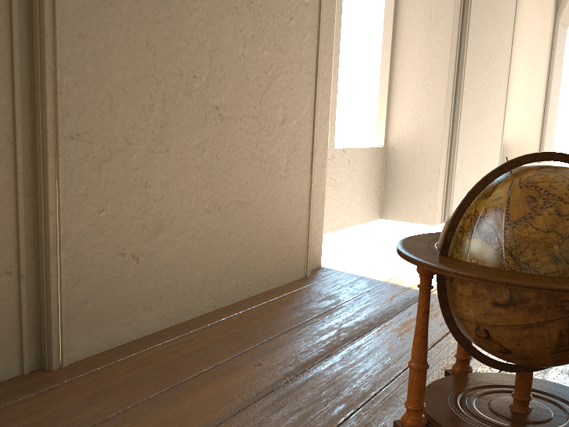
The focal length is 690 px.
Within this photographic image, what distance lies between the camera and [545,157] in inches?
117

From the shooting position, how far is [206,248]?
5.27m

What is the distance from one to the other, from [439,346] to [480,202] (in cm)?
214

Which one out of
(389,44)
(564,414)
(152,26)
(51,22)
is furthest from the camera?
(389,44)

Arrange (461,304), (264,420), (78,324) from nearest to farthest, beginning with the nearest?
(461,304) → (264,420) → (78,324)

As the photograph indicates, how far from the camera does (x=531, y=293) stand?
2640 mm

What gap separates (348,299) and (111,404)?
2.74m

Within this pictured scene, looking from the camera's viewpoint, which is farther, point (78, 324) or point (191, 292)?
point (191, 292)

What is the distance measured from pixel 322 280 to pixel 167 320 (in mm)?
2031

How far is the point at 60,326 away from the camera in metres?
4.09

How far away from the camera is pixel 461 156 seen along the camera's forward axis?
1101cm

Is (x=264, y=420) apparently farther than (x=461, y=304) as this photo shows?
Yes

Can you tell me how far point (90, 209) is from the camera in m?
4.20

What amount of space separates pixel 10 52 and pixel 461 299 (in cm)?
262

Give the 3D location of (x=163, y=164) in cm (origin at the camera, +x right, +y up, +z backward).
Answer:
(-81, 32, -474)

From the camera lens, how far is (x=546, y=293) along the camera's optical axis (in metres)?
2.45

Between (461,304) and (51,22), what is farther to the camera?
(51,22)

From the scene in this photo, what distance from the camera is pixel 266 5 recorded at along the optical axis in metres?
5.62

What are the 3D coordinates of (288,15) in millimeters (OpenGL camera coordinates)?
(41, 1662, -5936)

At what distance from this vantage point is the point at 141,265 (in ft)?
15.2

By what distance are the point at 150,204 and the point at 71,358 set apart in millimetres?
1119

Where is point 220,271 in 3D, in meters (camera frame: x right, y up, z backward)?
(-0.50, -0.46, -5.45)

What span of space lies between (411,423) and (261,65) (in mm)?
3497
